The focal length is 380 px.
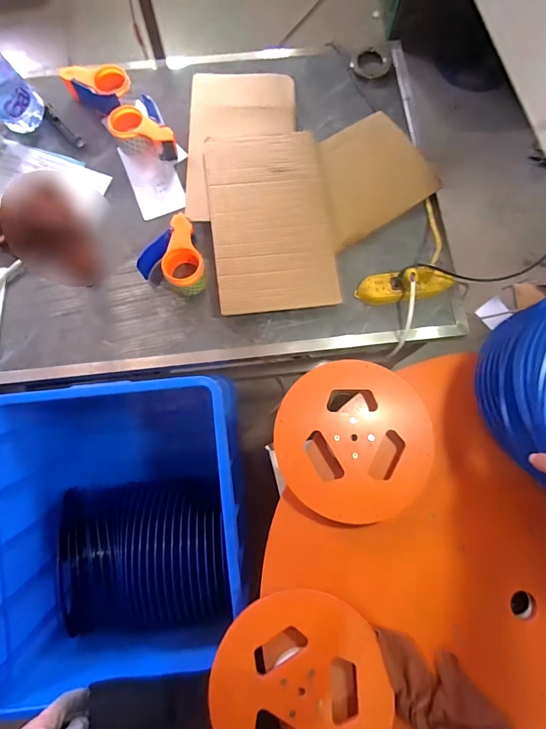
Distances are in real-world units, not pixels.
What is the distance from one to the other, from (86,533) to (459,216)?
1.76 metres

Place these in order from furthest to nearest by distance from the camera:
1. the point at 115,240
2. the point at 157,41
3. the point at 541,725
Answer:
the point at 157,41
the point at 115,240
the point at 541,725

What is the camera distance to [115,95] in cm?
86.5

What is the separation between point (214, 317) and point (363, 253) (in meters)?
0.36

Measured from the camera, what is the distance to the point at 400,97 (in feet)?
3.08

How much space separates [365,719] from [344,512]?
0.946 ft

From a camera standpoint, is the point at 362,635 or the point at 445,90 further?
the point at 445,90

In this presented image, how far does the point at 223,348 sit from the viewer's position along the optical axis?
2.601 ft

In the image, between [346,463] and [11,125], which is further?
[11,125]

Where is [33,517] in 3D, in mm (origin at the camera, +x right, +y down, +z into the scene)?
(-534, 341, 843)

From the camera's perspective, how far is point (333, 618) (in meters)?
0.61

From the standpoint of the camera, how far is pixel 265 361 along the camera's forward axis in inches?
45.90

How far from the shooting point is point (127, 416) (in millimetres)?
1035

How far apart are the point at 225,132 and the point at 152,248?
0.32m

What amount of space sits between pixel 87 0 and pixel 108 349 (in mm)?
1764

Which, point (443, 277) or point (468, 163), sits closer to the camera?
point (443, 277)

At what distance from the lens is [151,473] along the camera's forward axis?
1089 mm

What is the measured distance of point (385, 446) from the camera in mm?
663

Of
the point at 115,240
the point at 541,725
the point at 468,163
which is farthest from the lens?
the point at 468,163

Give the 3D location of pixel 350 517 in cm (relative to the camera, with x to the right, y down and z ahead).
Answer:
(13.0, 25.5, 63.1)

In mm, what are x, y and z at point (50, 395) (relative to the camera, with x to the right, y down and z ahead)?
(-449, 62, 762)

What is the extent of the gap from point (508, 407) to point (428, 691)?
45.8cm

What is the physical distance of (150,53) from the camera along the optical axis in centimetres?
111.7
